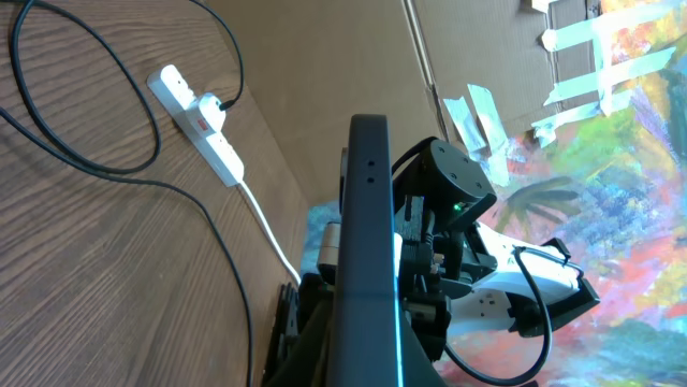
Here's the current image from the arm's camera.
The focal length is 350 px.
> Depth to the socket near (204,127), please. I need it in centimetres.
approximately 50.7 cm
> please estimate depth for the phone near (368,215)
I need it in centimetres.
approximately 8.2 cm
> What's the depth of point (280,176) in this frame? I need it in centimetres.
approximately 89.4 cm
> i need the depth for point (221,334)
I need it in centimetres.
approximately 44.3 cm
